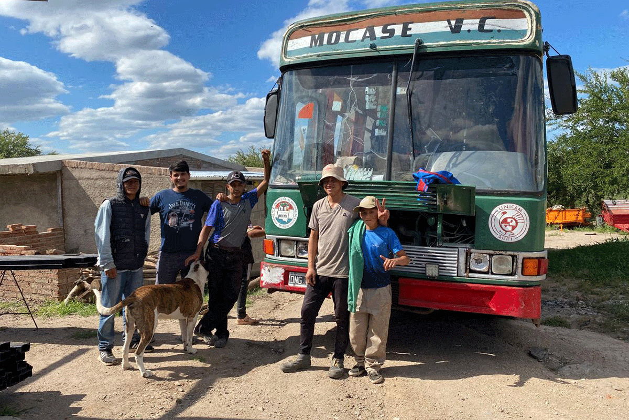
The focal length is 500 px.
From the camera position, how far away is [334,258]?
4527 millimetres

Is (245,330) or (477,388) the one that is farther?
(245,330)

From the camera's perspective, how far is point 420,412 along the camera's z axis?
12.7 feet

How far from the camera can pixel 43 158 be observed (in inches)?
587

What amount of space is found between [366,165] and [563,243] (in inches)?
653

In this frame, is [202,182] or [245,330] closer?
[245,330]

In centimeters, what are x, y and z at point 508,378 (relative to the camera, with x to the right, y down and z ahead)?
(173, 150, 448)

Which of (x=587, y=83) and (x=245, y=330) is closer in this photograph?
(x=245, y=330)

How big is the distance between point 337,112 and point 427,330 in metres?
2.86

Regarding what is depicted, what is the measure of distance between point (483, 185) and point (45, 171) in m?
8.61

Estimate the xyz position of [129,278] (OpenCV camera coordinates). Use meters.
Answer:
(-1.87, 0.69, 5.07)

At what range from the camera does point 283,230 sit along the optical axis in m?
5.27

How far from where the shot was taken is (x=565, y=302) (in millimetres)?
8141

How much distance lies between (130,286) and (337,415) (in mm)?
2497

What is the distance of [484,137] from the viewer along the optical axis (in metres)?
4.63

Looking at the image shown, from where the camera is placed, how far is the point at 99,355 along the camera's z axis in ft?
17.3

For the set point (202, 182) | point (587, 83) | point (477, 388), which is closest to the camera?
point (477, 388)

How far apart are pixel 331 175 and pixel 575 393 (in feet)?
9.10

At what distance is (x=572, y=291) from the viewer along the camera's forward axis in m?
8.77

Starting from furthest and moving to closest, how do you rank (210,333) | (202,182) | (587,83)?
(587,83)
(202,182)
(210,333)

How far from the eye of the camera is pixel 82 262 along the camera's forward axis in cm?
544

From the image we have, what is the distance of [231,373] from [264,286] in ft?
3.27

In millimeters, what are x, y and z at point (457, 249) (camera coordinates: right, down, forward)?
(1288, 352, 4527)
